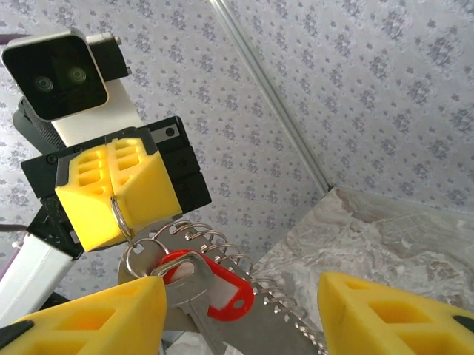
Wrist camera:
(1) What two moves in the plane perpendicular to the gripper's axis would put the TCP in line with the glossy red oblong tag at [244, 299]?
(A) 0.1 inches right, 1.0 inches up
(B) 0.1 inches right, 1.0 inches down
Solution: B
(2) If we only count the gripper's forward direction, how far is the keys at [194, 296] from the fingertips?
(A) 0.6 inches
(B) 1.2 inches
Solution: A
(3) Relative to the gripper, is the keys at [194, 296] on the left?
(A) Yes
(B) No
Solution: A
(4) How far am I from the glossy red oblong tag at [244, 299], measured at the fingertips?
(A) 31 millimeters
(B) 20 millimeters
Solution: A
